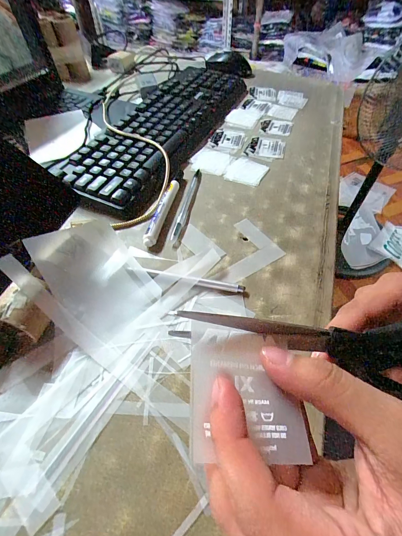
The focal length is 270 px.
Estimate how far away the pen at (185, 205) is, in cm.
34.9
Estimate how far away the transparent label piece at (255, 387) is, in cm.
11.8
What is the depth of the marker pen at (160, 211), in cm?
33.3
